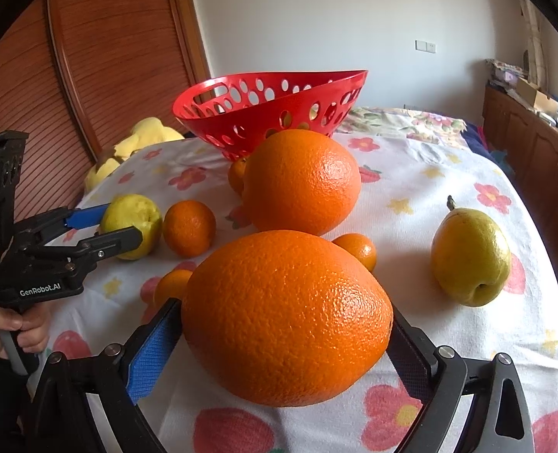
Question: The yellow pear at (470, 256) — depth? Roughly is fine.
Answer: 10 centimeters

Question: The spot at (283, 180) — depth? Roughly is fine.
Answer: 14 centimeters

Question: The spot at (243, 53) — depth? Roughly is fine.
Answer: 173 centimeters

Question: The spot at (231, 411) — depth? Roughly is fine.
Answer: 10 centimeters

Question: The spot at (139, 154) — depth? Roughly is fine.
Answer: 42 centimeters

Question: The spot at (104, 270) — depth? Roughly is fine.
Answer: 19 centimeters

